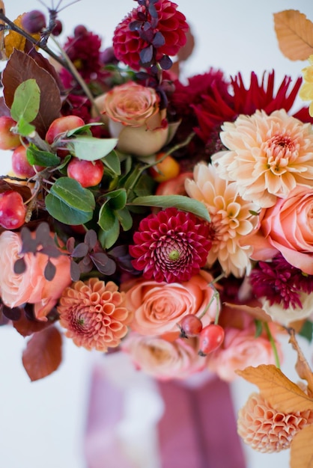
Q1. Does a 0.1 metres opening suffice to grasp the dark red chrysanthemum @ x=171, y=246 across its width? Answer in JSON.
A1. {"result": true}

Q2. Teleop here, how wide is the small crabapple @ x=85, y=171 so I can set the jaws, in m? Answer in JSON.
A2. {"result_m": 0.025}

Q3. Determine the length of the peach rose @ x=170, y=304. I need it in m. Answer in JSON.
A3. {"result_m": 0.067}

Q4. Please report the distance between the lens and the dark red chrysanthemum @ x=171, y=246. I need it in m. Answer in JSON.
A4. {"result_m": 0.512}

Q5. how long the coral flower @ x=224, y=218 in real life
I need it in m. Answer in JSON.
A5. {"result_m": 0.091}

